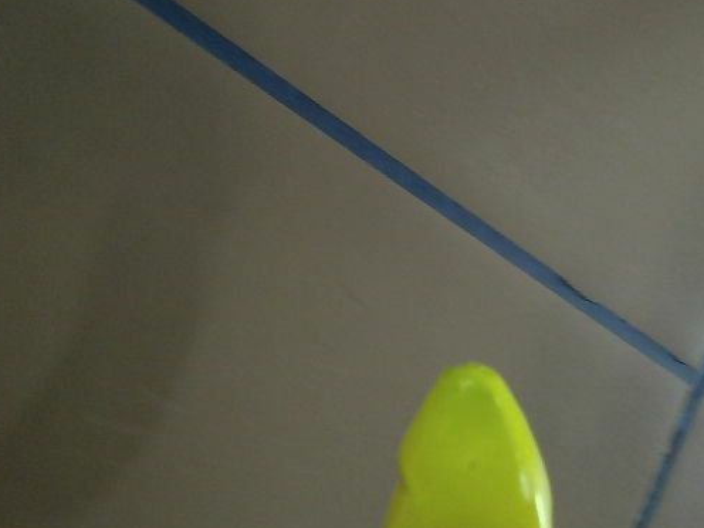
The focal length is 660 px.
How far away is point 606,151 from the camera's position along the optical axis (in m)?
0.36

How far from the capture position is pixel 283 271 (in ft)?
1.00

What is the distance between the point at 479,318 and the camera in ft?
1.11

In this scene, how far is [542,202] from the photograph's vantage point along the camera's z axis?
0.35 meters

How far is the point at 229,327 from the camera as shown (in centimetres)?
29.9

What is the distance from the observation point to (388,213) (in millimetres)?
323

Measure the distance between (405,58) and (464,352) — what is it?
14.9 cm

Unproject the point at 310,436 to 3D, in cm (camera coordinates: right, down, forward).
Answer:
(-2.0, 8.1, 31.0)

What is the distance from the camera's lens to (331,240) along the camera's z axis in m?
0.31

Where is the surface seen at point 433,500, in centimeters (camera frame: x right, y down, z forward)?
(1.9, 5.5, 15.0)

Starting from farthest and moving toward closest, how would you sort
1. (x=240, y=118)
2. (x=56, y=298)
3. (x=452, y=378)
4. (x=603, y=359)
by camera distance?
(x=603, y=359), (x=240, y=118), (x=56, y=298), (x=452, y=378)

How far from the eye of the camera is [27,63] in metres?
0.27

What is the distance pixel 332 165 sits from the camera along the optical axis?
1.029 feet

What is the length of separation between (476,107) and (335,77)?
0.246 feet

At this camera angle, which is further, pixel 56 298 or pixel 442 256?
pixel 442 256

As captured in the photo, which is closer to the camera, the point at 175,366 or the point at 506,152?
the point at 175,366

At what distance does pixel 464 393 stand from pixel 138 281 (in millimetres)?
173

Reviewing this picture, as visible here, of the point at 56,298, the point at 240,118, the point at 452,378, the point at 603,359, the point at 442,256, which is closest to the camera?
the point at 452,378

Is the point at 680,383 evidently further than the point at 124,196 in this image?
Yes

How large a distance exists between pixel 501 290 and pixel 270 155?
13.7 centimetres

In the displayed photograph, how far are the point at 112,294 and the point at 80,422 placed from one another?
2.16 inches

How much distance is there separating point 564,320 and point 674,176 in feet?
0.37

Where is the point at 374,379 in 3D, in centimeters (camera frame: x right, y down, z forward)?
(1.1, 5.6, 32.0)
